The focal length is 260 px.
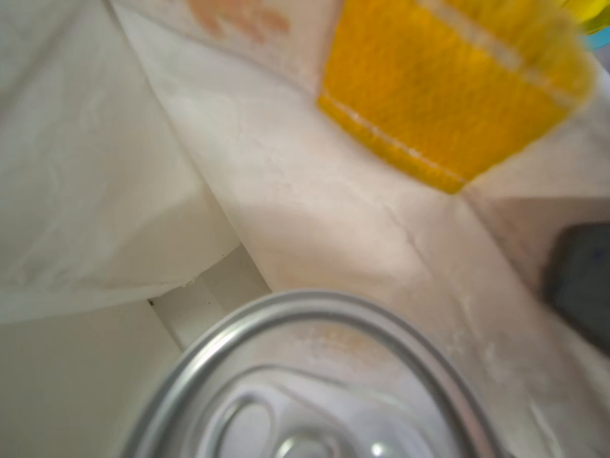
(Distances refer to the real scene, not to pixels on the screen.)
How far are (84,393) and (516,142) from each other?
299 mm

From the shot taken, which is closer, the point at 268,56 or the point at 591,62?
the point at 591,62

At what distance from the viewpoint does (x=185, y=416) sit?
7.8 centimetres

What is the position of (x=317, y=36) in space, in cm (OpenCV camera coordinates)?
(0.2, -3.5, 4.9)

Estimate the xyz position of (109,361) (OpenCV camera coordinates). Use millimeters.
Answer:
(-157, 100, 218)

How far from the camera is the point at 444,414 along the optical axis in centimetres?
7.3

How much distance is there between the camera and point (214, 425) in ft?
0.29

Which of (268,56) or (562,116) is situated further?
(268,56)

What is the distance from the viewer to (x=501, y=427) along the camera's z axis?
6.8 cm

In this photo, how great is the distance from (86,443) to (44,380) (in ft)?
0.19

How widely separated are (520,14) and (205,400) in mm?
114

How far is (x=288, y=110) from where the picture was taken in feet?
0.21

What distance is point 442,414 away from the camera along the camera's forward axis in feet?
0.24

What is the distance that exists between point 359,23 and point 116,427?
284 millimetres

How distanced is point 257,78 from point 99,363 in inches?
10.07

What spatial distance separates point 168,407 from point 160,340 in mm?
174

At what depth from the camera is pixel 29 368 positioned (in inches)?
8.43

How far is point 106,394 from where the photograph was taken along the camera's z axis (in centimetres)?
21.2

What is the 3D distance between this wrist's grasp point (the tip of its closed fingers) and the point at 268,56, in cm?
9.4

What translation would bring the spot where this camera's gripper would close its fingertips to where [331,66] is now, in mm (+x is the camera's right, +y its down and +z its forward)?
(1, -80, -44)

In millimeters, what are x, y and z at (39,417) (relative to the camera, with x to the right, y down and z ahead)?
(-199, 132, 206)

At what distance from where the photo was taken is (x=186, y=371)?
104 millimetres
